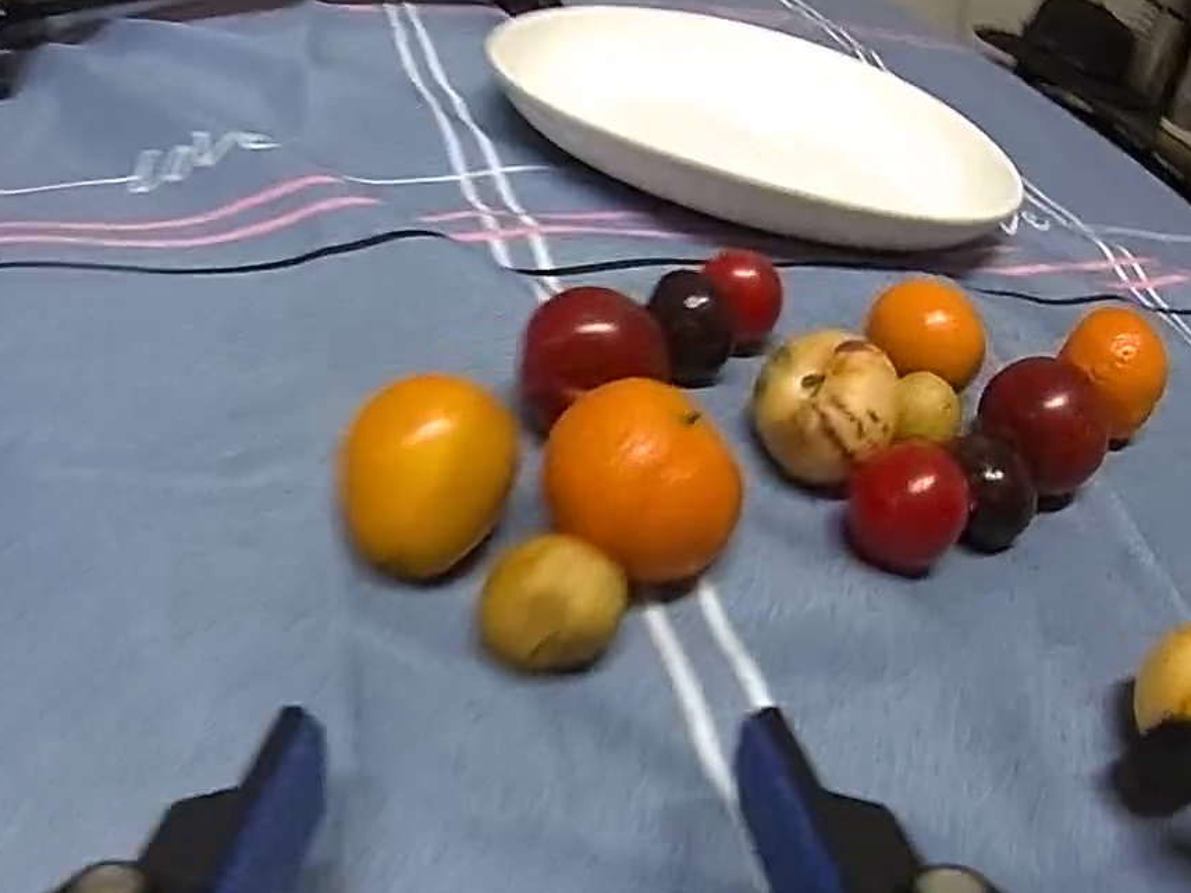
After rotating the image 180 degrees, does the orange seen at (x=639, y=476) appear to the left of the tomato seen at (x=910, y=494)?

No

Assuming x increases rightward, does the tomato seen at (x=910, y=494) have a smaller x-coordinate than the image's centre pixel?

No

